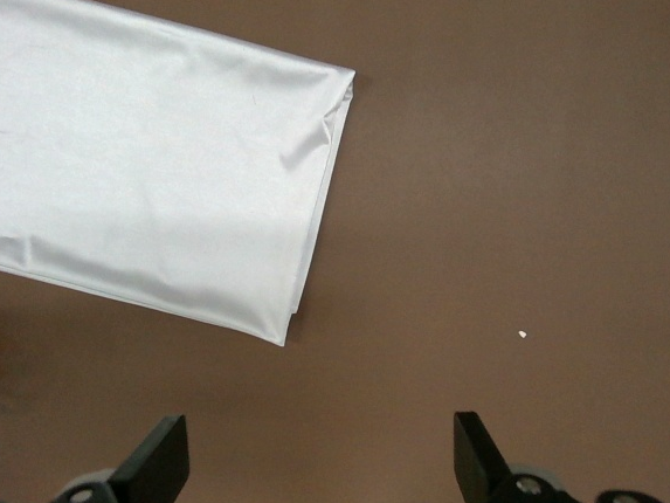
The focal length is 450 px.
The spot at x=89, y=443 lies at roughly 62.6cm from the camera.
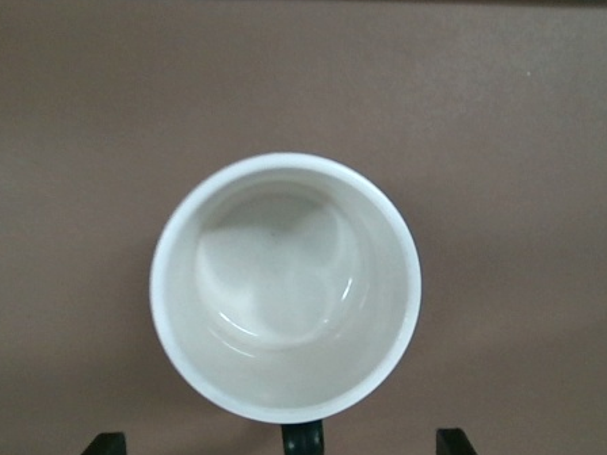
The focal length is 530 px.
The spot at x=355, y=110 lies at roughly 26.5cm from the camera.
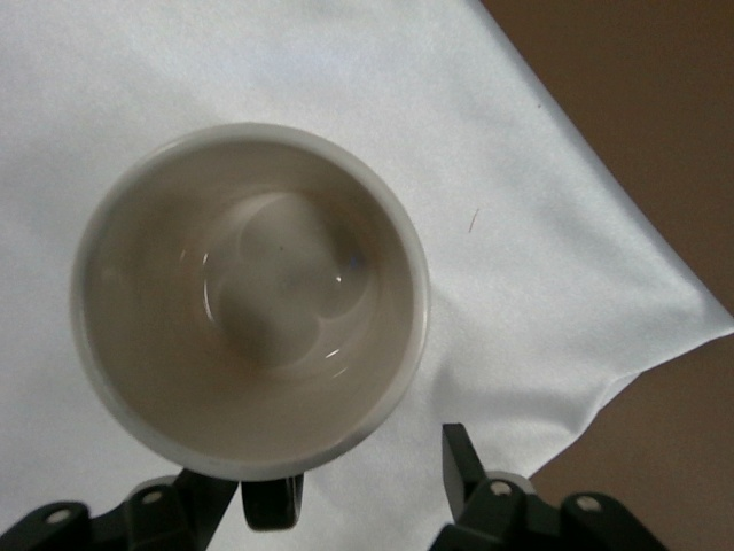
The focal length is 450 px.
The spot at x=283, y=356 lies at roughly 18.7cm from the camera.
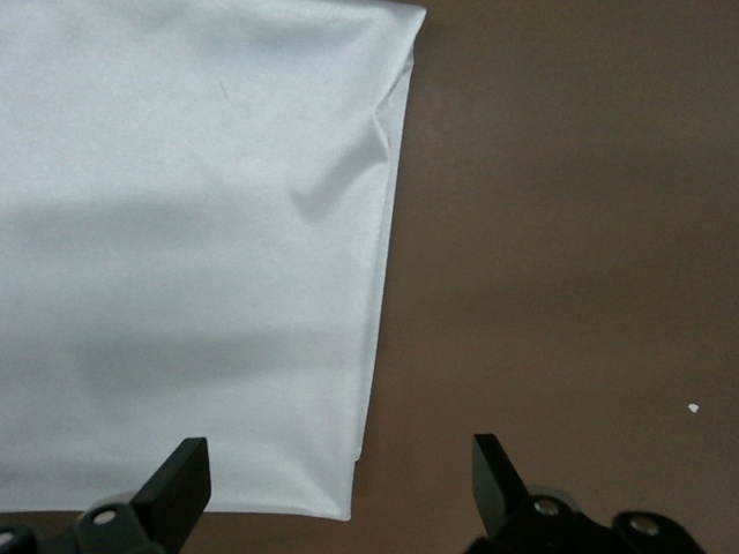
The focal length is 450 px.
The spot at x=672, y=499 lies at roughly 40.4cm from the camera.
